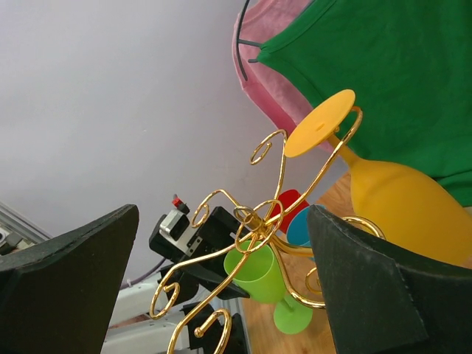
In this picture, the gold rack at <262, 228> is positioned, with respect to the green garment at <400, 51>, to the left.
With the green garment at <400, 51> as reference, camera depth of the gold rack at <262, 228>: closer.
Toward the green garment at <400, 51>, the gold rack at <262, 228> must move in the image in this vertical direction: up.
